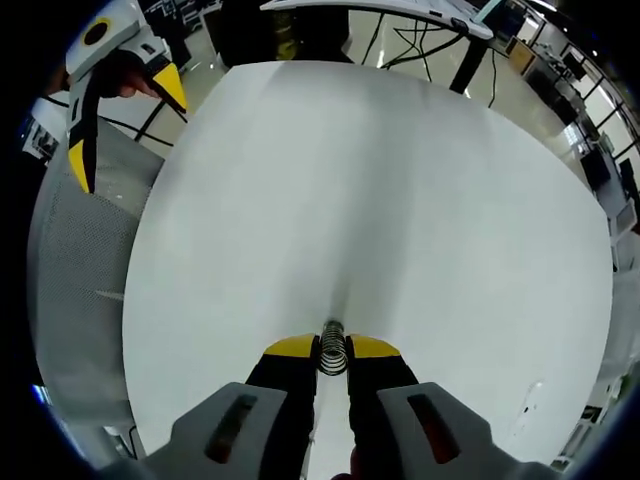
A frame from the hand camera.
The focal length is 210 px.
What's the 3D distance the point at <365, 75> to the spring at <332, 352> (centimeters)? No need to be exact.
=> 35 centimeters.
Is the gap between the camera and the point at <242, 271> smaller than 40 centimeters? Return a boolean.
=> True
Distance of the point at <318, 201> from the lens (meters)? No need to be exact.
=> 0.19 meters.
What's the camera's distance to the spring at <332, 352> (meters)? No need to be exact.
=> 0.10 meters.
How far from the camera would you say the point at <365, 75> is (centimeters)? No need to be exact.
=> 24 centimeters.
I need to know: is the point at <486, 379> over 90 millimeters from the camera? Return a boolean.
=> True
